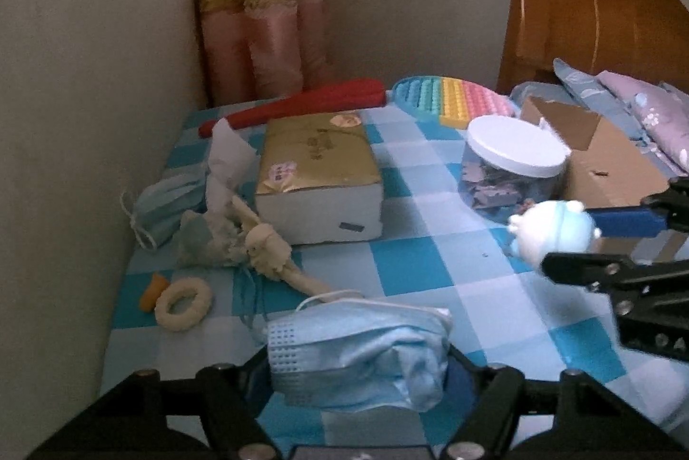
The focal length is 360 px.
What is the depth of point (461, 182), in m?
0.342
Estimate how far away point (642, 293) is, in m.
0.107
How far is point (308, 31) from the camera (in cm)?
57.6
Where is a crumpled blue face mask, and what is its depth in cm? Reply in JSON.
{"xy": [356, 357], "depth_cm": 12.6}
